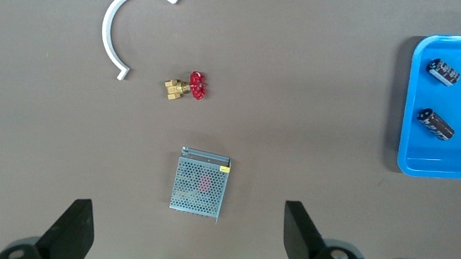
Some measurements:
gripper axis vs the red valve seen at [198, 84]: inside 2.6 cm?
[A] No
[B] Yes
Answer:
[A] No
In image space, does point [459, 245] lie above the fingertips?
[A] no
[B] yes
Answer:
[A] no
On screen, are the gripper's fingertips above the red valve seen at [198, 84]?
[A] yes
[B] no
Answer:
[B] no
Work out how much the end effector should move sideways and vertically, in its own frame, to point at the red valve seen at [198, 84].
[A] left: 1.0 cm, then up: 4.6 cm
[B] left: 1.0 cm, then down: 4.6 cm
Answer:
[A] left: 1.0 cm, then up: 4.6 cm
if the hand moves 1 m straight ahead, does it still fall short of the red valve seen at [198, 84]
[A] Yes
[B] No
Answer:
[B] No
